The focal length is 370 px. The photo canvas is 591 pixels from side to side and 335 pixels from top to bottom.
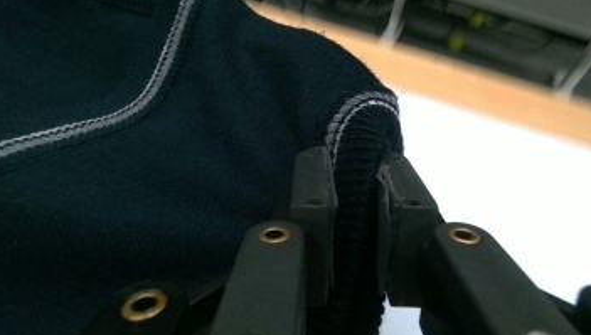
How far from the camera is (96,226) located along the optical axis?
0.135m

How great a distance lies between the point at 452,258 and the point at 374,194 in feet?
0.111

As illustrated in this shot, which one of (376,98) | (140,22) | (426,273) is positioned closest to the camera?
(426,273)

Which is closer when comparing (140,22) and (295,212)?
(295,212)

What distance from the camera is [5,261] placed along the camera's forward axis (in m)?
0.132

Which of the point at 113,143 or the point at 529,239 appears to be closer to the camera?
the point at 113,143

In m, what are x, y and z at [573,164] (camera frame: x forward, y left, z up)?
(0.260, -0.209, 0.003)

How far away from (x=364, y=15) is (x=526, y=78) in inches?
30.17

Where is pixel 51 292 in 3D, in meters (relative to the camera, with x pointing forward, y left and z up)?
(0.130, 0.083, -0.043)

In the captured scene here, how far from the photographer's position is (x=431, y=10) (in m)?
1.769

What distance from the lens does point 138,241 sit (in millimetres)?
135

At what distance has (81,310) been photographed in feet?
0.419

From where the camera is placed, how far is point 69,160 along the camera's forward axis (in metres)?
0.161

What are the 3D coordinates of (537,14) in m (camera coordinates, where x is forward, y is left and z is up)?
(1.328, -0.923, 0.584)

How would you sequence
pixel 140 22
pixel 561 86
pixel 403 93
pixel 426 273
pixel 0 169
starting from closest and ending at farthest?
pixel 426 273 → pixel 0 169 → pixel 140 22 → pixel 403 93 → pixel 561 86

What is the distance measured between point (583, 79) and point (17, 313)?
1.986 meters

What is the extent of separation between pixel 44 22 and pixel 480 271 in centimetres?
24.1

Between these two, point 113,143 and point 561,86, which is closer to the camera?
point 113,143

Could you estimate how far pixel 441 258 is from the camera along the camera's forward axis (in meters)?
0.066

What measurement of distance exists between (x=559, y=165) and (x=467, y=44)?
159.5 centimetres

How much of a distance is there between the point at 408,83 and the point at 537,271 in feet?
0.653

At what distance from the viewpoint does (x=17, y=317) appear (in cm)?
12.4

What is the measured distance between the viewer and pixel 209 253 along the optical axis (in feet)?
0.458
